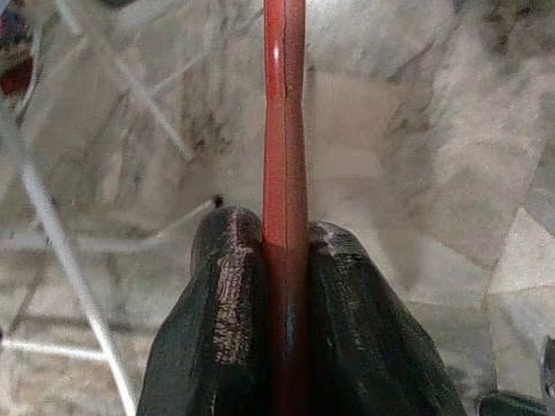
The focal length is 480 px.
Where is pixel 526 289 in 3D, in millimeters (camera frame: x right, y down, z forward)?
(423, 140, 834)

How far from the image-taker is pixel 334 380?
0.200 ft

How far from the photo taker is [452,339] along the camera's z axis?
81.1 cm

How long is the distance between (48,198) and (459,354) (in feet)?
2.248

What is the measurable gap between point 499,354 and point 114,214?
2.846 ft

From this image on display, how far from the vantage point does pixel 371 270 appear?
0.074m

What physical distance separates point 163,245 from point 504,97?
82.0 centimetres

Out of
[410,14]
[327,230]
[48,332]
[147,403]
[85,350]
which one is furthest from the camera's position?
[410,14]

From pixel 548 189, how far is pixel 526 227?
9.3cm

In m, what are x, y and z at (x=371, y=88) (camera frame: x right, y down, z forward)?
(0.228, -0.291, 1.168)

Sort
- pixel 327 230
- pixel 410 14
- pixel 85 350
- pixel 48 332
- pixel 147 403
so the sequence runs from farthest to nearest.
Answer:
pixel 410 14
pixel 48 332
pixel 85 350
pixel 327 230
pixel 147 403

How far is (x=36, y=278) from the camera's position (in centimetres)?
109.2

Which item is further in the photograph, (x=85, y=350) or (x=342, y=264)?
(x=85, y=350)

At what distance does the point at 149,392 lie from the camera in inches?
2.38

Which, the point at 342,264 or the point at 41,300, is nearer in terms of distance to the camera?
the point at 342,264

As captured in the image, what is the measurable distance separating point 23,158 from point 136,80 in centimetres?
54.0

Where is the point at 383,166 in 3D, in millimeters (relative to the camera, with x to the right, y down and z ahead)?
(226, -89, 1035)

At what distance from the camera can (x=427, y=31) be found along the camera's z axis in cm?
123.6

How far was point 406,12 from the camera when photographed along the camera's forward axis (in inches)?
50.95

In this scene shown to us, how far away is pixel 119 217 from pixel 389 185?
0.636 meters

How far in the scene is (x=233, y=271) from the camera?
6.8 cm

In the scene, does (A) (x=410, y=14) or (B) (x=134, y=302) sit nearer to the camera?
(B) (x=134, y=302)

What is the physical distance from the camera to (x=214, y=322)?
6.1 centimetres
